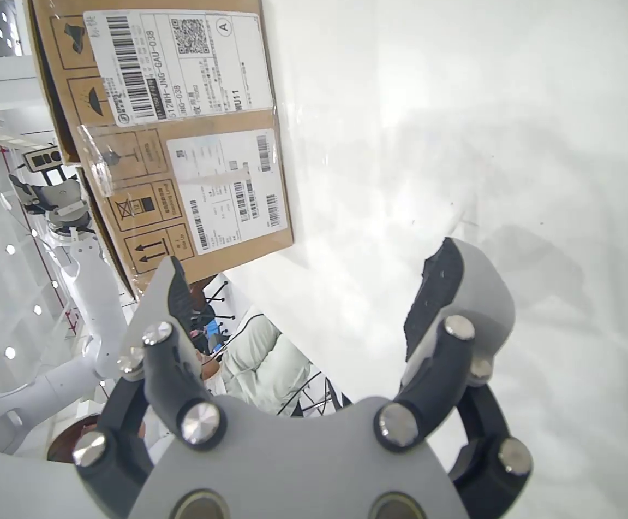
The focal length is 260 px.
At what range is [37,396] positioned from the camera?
1.666 ft

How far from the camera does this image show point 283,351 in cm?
91.4

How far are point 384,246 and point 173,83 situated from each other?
0.197 metres

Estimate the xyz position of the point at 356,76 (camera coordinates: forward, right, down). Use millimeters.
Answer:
(149, 25, -111)

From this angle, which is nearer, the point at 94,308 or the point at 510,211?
the point at 510,211

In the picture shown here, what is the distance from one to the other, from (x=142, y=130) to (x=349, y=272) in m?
0.196

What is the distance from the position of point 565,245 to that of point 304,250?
0.220 metres

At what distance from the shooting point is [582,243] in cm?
9.2

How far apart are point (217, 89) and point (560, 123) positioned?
221 mm

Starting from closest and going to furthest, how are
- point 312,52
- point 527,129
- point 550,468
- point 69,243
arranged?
1. point 527,129
2. point 550,468
3. point 312,52
4. point 69,243

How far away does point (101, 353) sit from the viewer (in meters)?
0.581

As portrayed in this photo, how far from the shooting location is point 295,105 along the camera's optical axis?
208 mm

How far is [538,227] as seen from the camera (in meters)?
0.102

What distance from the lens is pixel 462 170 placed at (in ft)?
0.393

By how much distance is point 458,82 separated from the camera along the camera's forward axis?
0.106m

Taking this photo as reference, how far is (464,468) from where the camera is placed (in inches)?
2.60

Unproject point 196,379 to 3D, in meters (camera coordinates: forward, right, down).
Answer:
(0.071, -0.032, 0.033)

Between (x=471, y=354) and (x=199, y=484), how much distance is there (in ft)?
0.229

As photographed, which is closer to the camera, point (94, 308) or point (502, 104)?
point (502, 104)

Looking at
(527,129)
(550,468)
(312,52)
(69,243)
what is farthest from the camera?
(69,243)

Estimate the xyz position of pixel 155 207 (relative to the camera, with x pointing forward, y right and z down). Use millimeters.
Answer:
(202, -129, -42)

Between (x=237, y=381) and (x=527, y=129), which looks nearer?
(x=527, y=129)
